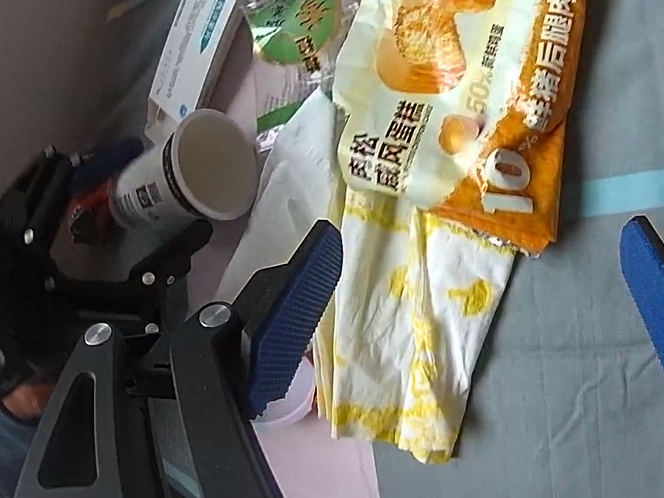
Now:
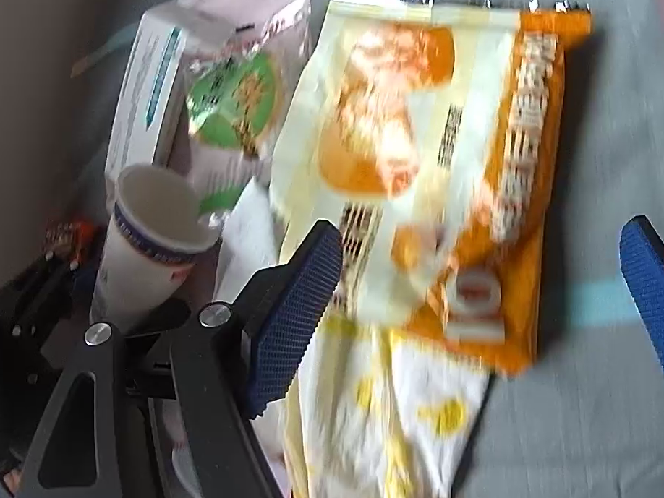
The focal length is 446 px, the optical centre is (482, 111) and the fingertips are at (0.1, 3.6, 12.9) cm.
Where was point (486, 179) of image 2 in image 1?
[522, 78]
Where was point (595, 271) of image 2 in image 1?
[607, 170]
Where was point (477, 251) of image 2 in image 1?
[512, 135]
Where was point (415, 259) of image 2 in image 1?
[460, 142]
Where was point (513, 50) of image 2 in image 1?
out of view
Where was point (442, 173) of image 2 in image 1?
[485, 74]
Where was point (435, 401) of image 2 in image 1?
[465, 282]
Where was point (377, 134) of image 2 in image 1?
[430, 45]
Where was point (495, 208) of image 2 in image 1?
[529, 101]
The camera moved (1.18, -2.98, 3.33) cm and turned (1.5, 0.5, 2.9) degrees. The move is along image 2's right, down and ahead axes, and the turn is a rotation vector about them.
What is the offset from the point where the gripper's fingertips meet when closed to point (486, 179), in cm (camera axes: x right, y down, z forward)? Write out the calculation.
Same point in image 1: (522, 78)
Lens distortion: small
With the camera's turn undone = (522, 78) rotated by (-1.5, -0.5, -2.9) degrees = (517, 88)
Shift in y = 88 − 179 = -91 px
Pixels from centre = 88 − 111 = -23 px
Depth = (focal length × move down − pixels from centre × move ahead) / shift = (446 × (-2.98) − (-23) × 3.33) / (-91) = (-1329.08 − (-76.59)) / (-91) = -1252.49 / (-91) = 13.8 cm
Right of the camera = (x − centre x) × depth / focal length = (486 − 482) × 13.8 / 446 = 0.1 cm
Down from the camera = (y − centre y) × depth / focal length = (179 − 111) × 13.8 / 446 = 2.1 cm
From the fingertips = (right, down, depth) − fingertips = (0.1, 2.1, 13.8) − (0.1, 3.6, 12.9) = (0.0, -1.5, 0.9) cm
Would closing now pinch that exact spot? maybe
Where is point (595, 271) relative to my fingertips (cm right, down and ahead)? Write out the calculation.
Same point in image 1: (607, 170)
Lens distortion: too large to triangulate
Estimated depth ≈ 14.2 cm
Right of the camera ≈ 3.9 cm
Down from the camera ≈ 5.5 cm
From the fingertips = (right, down, depth) − fingertips = (3.9, 5.5, 14.2) − (0.1, 3.6, 12.9) = (3.8, 1.9, 1.3) cm
Would closing now pinch that exact spot? no
